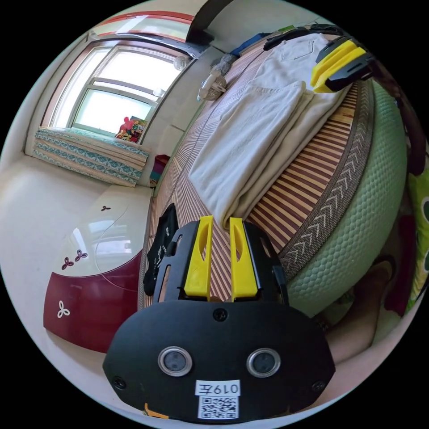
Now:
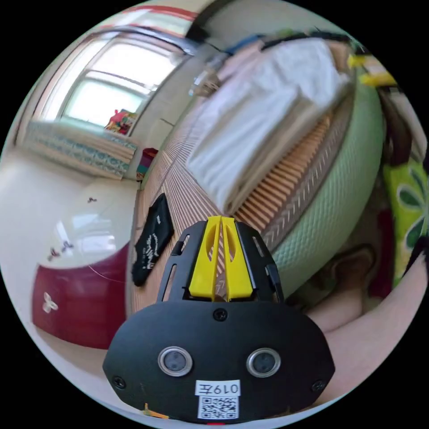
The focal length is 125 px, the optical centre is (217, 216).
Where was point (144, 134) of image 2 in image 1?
[155, 141]
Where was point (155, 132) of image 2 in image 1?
[166, 139]
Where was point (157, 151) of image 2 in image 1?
[168, 158]
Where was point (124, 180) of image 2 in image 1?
[137, 187]
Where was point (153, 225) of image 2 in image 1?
[162, 236]
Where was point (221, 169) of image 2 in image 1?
[221, 182]
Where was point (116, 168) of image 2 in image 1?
[129, 176]
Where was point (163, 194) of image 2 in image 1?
[172, 204]
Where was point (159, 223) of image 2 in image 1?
[168, 235]
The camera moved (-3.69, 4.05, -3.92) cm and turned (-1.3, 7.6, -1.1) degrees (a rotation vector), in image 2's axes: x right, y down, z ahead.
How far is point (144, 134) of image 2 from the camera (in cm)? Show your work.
Same point in image 1: (155, 141)
Lens distortion: too large to triangulate
Depth by eye ≈ 173.8 cm
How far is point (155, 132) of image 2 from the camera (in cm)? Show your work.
Same point in image 1: (166, 139)
Lens distortion: too large to triangulate
Depth by eye ≈ 180.8 cm
